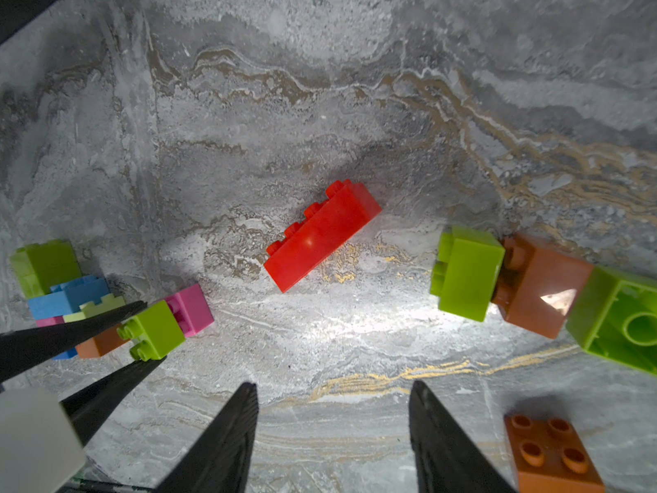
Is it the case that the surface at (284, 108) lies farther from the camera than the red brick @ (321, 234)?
Yep.
